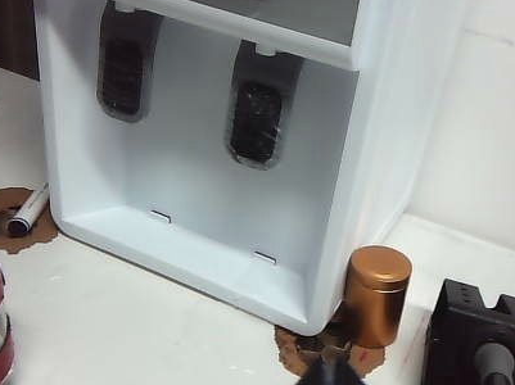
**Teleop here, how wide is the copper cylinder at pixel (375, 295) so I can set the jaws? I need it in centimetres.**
4.4 cm

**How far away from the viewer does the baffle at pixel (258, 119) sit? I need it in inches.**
14.6 in

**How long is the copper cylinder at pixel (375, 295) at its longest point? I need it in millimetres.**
77 mm

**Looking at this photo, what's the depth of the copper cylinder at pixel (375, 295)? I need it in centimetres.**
41.8 cm

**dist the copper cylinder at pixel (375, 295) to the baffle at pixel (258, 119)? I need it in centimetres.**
15.0 cm

